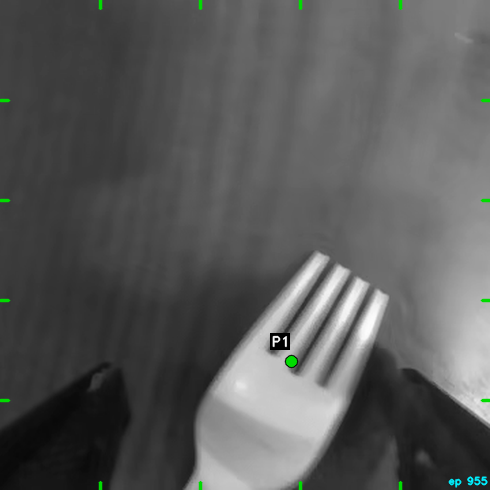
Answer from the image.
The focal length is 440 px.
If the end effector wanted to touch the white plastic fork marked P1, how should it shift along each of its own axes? 0.8 cm to the right, then 0.6 cm up, then 0.7 cm forward
